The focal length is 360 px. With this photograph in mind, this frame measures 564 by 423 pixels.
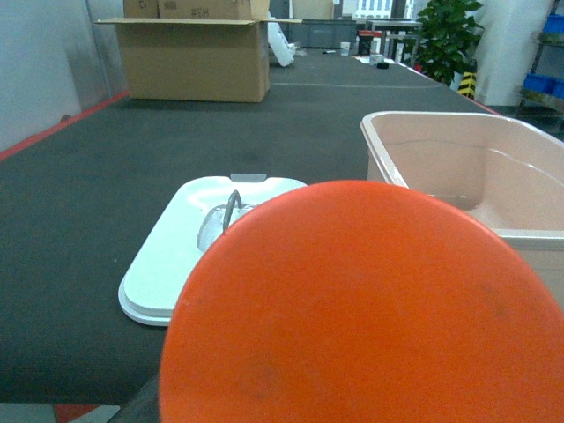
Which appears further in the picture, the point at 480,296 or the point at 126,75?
the point at 126,75

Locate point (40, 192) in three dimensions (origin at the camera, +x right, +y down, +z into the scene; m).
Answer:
(-0.438, -0.048, 0.622)

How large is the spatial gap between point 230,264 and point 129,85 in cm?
133.0

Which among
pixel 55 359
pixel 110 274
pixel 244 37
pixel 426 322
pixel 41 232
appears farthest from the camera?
pixel 244 37

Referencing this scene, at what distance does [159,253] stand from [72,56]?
949 millimetres

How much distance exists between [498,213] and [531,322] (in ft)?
1.704

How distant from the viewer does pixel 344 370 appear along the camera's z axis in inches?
2.67

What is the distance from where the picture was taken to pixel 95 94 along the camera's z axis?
3.875 feet

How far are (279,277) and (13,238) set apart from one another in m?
0.577

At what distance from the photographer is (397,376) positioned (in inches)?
2.65

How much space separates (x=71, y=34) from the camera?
1062 millimetres

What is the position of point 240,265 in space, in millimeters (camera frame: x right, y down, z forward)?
(-10, 9, 73)

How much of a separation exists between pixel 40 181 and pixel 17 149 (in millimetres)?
268

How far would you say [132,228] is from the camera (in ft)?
1.725

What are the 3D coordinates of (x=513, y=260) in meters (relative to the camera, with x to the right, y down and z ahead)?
(0.046, 0.008, 0.073)

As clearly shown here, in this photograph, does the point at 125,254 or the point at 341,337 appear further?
the point at 125,254

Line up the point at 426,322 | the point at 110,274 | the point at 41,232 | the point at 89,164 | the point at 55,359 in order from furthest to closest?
the point at 89,164 > the point at 41,232 > the point at 110,274 > the point at 55,359 > the point at 426,322

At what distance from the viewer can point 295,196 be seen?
0.263 ft

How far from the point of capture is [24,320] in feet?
1.231

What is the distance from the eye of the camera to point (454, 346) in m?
0.068

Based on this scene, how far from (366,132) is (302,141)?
439 mm

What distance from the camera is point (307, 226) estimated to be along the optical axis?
2.97 inches

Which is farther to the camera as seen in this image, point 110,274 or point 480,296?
point 110,274
